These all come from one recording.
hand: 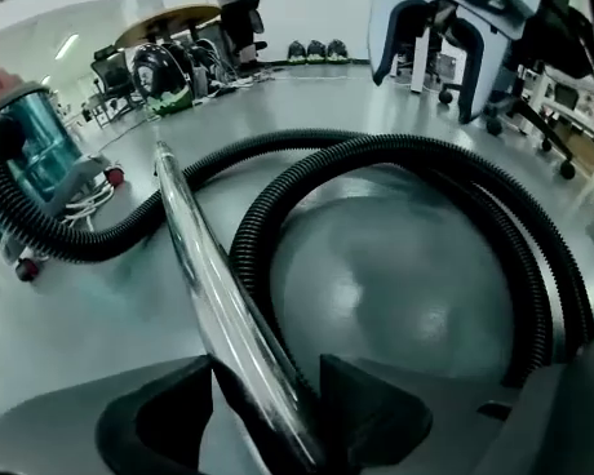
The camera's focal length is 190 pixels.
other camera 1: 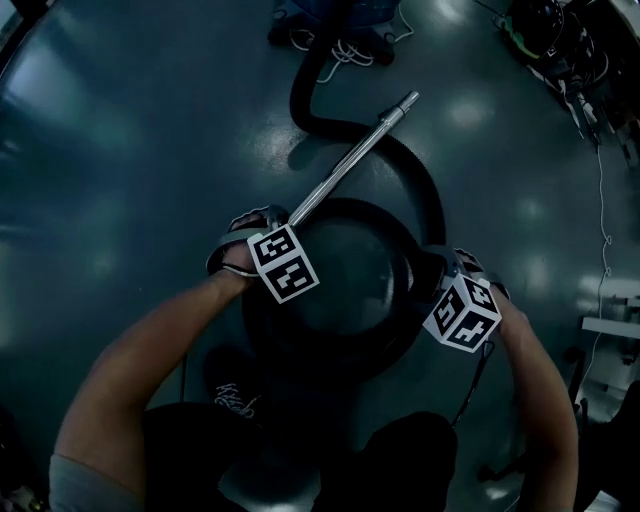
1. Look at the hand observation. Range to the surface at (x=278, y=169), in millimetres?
337 mm
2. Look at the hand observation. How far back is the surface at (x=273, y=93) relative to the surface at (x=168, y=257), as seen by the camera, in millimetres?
658 mm
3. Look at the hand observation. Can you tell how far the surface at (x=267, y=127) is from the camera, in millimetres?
500 mm
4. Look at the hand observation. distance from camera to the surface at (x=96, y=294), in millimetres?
179 mm
